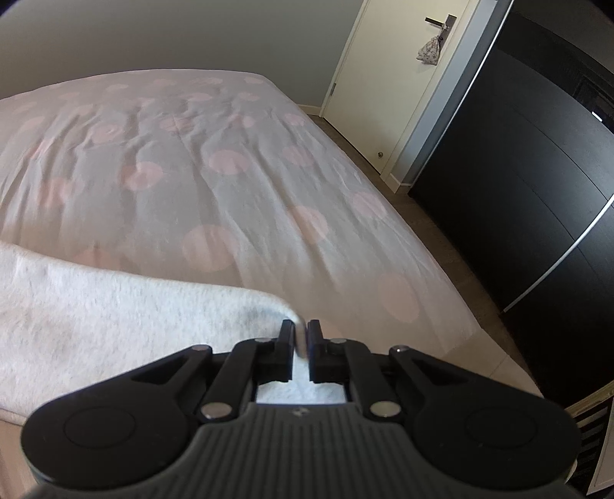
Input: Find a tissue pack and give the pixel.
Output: not in this picture
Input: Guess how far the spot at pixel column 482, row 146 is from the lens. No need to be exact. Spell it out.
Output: forty-two inches
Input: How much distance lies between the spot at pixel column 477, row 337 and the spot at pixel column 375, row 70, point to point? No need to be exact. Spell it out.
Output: sixty-seven inches
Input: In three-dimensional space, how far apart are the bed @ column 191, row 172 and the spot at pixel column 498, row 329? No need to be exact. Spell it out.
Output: fifty-four inches
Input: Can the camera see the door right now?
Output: yes
